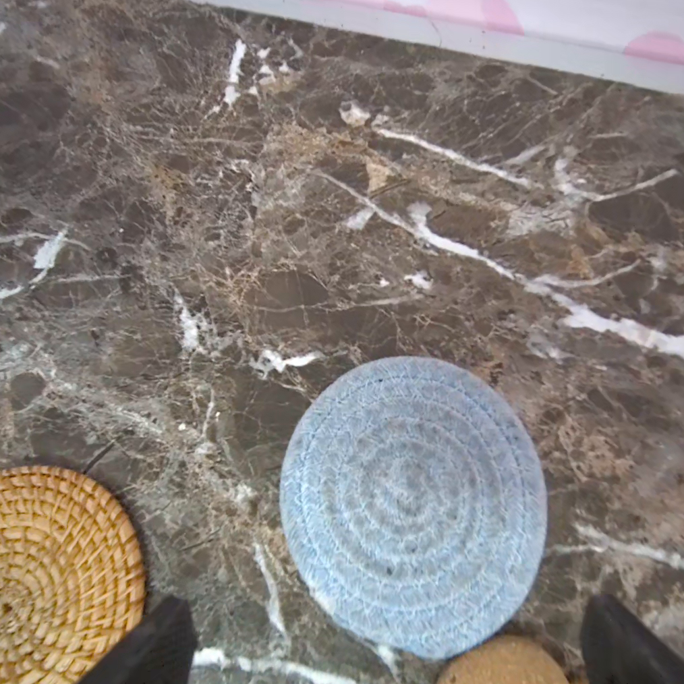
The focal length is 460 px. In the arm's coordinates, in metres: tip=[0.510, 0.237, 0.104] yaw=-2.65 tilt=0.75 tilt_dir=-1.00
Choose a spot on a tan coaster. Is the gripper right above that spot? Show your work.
Tan coaster: at (17, 599)
Where the gripper would land: (394, 564)
Error right in the picture ≈ -0.153 m
Error up in the picture ≈ -0.013 m
Picture right, in the arm's axes = (cos(yaw), sin(yaw)) = (cos(-2.65), sin(-2.65)) = (-0.882, -0.472)
Picture up, in the arm's axes = (-sin(yaw), cos(yaw)) = (0.472, -0.882)
Move = error right × picture right + error up × picture up = -0.153 × (-0.882, -0.472) + (-0.013) × (0.472, -0.882) = (0.129, 0.084) m
Target = tip + move = (0.510, 0.237) + (0.129, 0.084) = (0.639, 0.321) m
Length of the move = √(0.129² + 0.084²) = 0.154 m
Lined up (within 0.02 m)? 0.154 ≥ 0.02, so no
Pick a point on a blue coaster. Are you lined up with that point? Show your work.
Blue coaster: at (412, 483)
Where the gripper would land: (394, 564)
Error right in the picture ≈ 0.007 m
Error up in the picture ≈ 0.028 m
Picture right, in the arm's axes = (cos(yaw), sin(yaw)) = (cos(-2.65), sin(-2.65)) = (-0.882, -0.472)
Picture up, in the arm's axes = (-sin(yaw), cos(yaw)) = (0.472, -0.882)
Move = error right × picture right + error up × picture up = 0.007 × (-0.882, -0.472) + 0.028 × (0.472, -0.882) = (0.007, -0.028) m
Target = tip + move = (0.510, 0.237) + (0.007, -0.028) = (0.517, 0.209) m
Length of the move = √(0.007² + (-0.028)²) = 0.029 m
Lined up (within 0.02 m)? 0.029 ≥ 0.02, so no
